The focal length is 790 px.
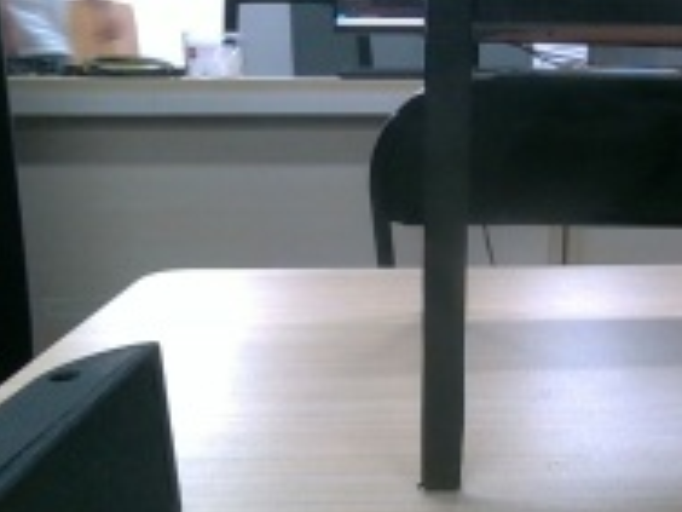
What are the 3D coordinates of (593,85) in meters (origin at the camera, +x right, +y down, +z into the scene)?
(0.245, -0.166, 0.751)

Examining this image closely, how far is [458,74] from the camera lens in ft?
0.730

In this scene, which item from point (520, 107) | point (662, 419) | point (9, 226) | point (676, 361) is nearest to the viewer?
point (662, 419)

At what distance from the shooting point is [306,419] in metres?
0.312

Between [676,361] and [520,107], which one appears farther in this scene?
[520,107]

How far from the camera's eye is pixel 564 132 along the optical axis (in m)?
0.771

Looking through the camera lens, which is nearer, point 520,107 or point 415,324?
point 415,324

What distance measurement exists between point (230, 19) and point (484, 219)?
170.1cm

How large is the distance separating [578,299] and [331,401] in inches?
7.44

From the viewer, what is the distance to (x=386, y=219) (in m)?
0.865

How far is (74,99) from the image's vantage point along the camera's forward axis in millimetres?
1506

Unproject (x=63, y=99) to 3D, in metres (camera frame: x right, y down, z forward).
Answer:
(-0.477, -0.271, 1.505)

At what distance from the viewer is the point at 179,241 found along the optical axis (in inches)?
62.07

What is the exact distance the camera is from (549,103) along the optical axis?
2.502 feet

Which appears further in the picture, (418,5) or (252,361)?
(418,5)

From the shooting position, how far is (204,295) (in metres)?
0.481

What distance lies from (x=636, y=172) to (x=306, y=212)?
867 millimetres

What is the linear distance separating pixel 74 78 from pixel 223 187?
30.8 cm

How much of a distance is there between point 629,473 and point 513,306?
191 millimetres

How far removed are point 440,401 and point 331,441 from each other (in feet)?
0.198

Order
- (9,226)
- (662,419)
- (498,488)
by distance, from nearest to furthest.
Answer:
1. (498,488)
2. (662,419)
3. (9,226)

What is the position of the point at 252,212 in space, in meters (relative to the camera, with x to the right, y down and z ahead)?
(-0.162, -0.080, 1.564)

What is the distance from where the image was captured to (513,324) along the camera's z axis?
16.07 inches
